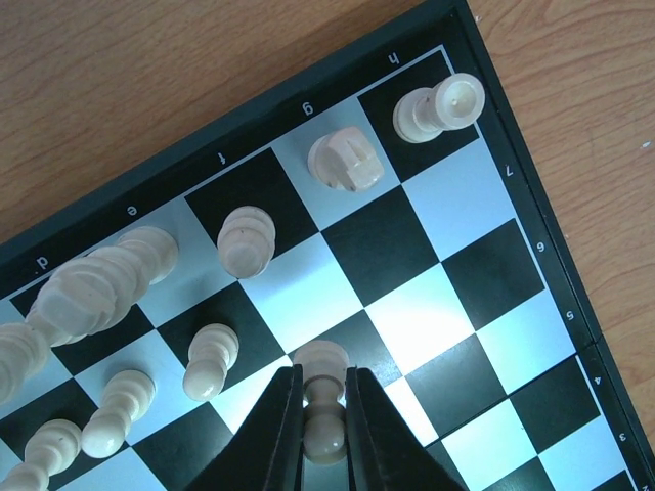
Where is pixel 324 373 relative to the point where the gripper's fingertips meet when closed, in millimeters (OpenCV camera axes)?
(0, -4, 0)

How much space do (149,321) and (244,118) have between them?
7.3cm

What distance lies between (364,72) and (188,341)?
0.344 feet

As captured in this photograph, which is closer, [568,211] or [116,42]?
[116,42]

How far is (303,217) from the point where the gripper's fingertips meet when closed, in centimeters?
5.8

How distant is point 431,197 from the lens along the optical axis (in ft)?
0.45

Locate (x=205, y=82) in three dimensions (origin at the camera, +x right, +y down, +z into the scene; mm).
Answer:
(-40, -56, 135)

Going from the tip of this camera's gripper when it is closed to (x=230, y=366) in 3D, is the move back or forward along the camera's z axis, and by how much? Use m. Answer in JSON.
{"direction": "forward", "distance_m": 0.035}

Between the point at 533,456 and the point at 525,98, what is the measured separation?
144 millimetres

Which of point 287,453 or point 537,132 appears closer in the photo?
point 287,453

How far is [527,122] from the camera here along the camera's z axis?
0.15 m

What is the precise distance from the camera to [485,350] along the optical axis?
0.496 ft

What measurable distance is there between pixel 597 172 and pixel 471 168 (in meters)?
0.07

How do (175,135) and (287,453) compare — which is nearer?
(287,453)

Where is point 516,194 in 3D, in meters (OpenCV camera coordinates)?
(0.068, -0.019, 0.141)

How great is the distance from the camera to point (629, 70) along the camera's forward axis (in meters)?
0.15

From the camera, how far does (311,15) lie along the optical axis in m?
0.14

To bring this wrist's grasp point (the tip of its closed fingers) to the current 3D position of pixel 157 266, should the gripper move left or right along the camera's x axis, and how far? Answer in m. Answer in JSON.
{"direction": "left", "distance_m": 0.048}

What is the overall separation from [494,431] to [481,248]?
0.08 metres

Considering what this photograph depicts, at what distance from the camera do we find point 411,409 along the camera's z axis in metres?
0.15

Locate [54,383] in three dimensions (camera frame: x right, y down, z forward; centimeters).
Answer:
(-8.9, 4.5, 13.0)

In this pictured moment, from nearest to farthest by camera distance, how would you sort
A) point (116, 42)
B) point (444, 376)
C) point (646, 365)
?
point (116, 42)
point (444, 376)
point (646, 365)

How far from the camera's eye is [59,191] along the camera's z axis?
13.5cm

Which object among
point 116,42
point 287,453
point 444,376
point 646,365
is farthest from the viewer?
point 646,365

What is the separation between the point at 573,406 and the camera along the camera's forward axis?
6.39 inches

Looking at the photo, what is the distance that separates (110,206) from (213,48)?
6.2cm

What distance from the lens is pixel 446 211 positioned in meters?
0.14
